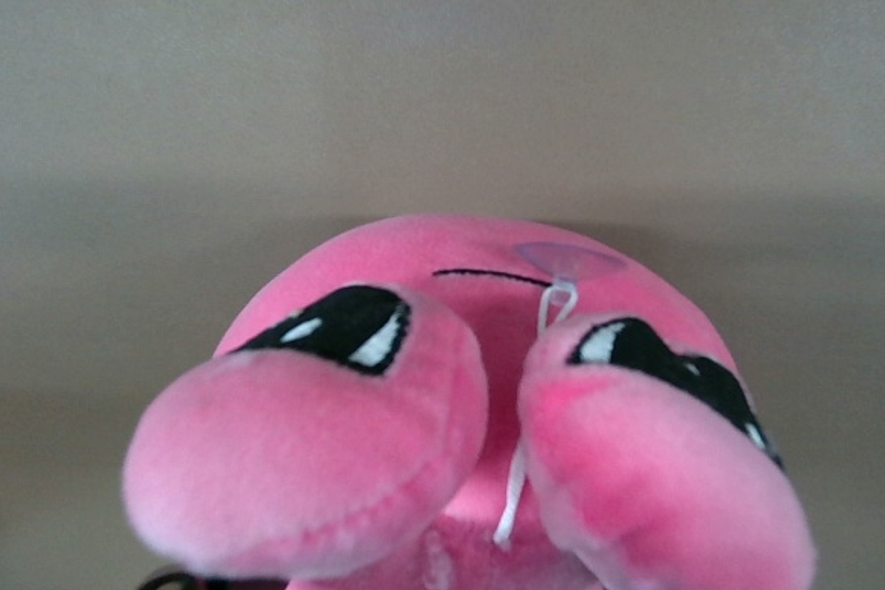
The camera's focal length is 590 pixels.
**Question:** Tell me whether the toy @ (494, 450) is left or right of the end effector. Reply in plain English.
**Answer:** To bring the tool in line with the toy @ (494, 450), nudge it right.

